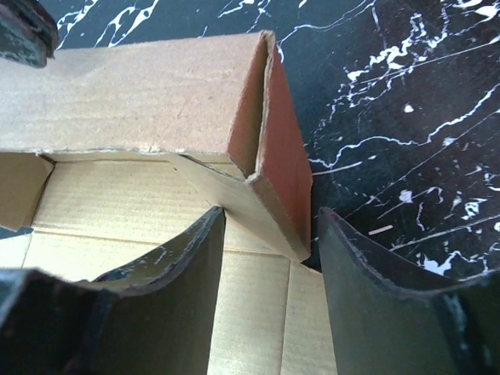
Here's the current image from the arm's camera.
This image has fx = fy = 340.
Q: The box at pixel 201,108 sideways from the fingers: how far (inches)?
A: left by 0.7 in
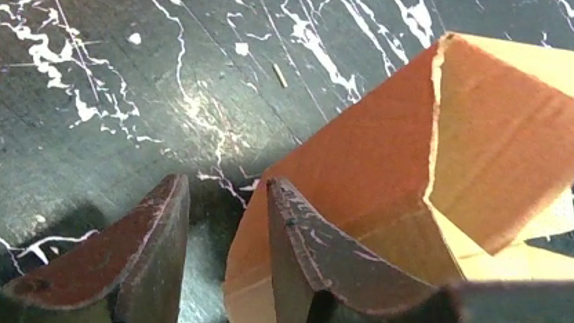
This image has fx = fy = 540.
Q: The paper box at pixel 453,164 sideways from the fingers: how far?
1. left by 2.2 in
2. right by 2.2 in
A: 2
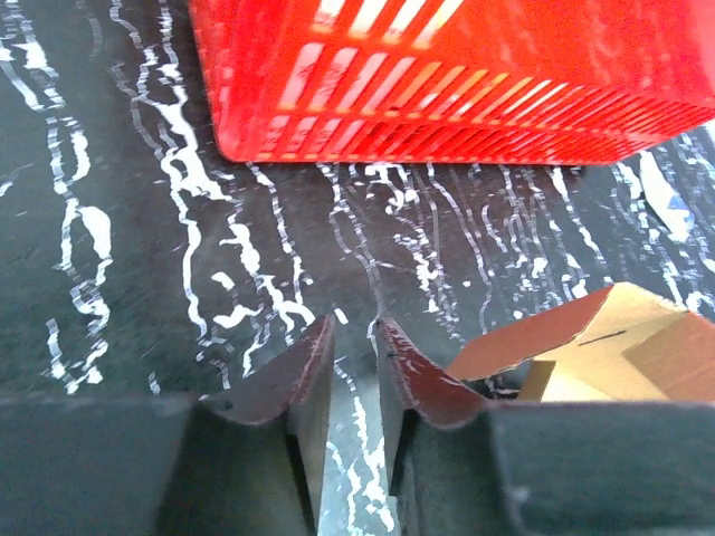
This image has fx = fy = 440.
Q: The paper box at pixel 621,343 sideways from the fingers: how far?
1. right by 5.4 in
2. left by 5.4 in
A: 1
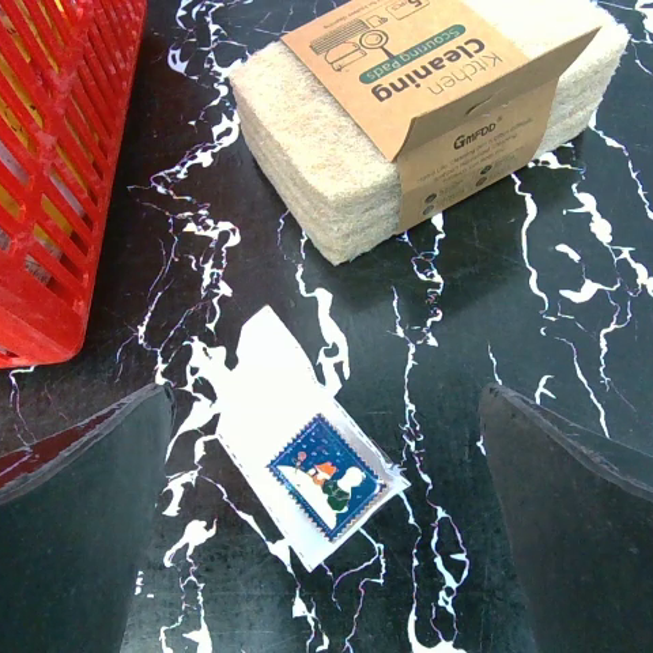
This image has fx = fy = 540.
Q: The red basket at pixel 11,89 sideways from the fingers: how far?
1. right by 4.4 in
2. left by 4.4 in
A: 2
